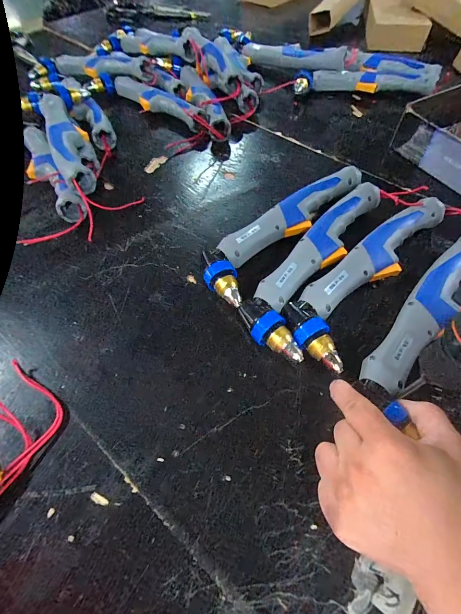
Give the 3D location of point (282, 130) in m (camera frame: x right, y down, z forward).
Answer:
(0.092, -0.313, 0.529)

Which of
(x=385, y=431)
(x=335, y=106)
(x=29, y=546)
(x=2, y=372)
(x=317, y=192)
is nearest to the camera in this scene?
(x=385, y=431)

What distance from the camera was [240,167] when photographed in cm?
47.6

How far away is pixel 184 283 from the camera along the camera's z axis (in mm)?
360

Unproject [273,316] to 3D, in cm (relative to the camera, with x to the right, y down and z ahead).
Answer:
(4.2, 1.0, 29.5)

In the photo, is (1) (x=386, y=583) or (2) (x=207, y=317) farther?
(2) (x=207, y=317)

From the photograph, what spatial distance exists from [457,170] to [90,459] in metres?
0.570

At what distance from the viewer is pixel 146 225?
412mm

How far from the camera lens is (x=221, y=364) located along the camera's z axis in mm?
304

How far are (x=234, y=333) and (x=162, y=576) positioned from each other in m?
0.206

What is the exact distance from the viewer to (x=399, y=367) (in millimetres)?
261

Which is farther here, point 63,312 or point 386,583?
point 63,312

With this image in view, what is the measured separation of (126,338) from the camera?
0.321 metres

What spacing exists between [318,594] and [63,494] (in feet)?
0.689

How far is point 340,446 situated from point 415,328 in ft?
0.452

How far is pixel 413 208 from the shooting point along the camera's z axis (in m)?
0.365

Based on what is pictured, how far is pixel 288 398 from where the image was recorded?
11.21 inches

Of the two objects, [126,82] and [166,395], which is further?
[126,82]

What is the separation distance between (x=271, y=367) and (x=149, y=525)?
0.167m

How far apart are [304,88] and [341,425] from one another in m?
0.611

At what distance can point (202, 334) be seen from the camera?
323mm

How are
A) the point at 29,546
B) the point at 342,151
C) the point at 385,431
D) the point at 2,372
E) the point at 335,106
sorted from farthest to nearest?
the point at 335,106, the point at 342,151, the point at 2,372, the point at 29,546, the point at 385,431

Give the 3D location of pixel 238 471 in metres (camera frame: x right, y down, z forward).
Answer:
(0.007, 0.141, 0.255)
